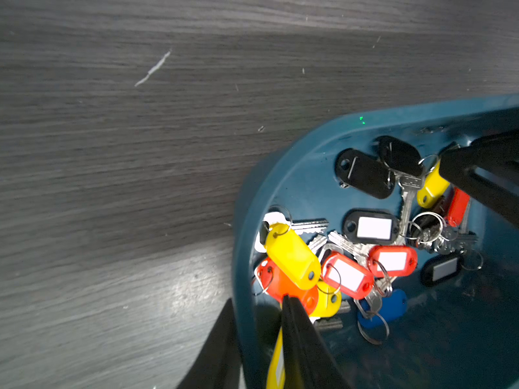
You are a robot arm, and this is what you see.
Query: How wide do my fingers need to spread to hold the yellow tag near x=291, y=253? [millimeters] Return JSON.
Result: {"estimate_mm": 19}
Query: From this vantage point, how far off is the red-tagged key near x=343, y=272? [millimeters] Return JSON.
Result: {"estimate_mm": 135}
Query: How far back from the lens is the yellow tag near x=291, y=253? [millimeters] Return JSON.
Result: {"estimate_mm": 116}
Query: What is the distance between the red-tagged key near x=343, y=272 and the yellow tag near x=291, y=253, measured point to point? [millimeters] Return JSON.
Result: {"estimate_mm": 43}
